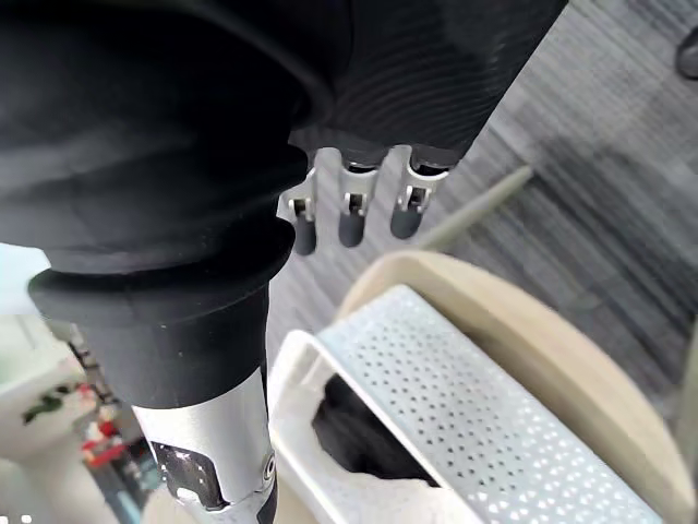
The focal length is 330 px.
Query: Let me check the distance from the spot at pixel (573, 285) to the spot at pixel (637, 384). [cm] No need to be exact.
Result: 22
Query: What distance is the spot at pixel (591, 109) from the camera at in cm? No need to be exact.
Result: 50
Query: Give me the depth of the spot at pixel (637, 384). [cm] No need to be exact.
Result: 62
